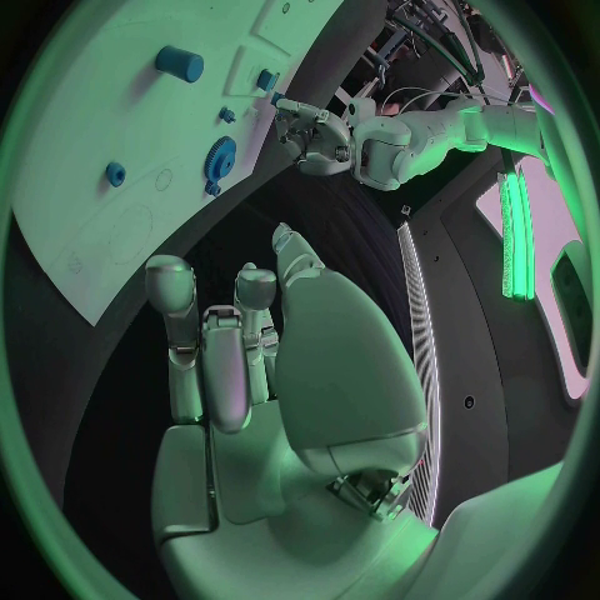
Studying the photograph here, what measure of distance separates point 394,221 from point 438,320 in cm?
186.8

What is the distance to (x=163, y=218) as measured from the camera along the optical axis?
168 millimetres

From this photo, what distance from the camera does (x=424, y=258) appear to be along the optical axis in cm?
183.8

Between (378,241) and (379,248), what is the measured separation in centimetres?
10.2

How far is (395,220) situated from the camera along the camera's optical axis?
8.478ft

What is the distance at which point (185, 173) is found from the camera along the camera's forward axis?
0.527 ft

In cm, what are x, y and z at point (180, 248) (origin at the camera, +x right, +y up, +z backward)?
(-21.3, 7.7, -26.4)

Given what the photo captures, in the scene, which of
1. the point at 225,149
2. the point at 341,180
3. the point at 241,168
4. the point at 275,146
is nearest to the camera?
the point at 225,149

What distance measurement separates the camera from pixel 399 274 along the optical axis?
5.882 ft

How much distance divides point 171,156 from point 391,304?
158.9 cm

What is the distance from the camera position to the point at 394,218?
8.442 feet

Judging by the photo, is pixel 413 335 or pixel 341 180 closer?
pixel 413 335

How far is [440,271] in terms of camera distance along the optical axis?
1.497 metres

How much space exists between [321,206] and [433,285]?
57.37 inches

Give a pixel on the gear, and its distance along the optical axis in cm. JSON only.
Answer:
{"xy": [221, 156], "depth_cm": 18.7}

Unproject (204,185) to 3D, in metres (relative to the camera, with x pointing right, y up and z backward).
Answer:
(-0.141, 0.141, -0.215)

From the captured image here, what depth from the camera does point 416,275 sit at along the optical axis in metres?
1.793

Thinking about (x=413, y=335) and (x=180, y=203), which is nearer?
(x=180, y=203)
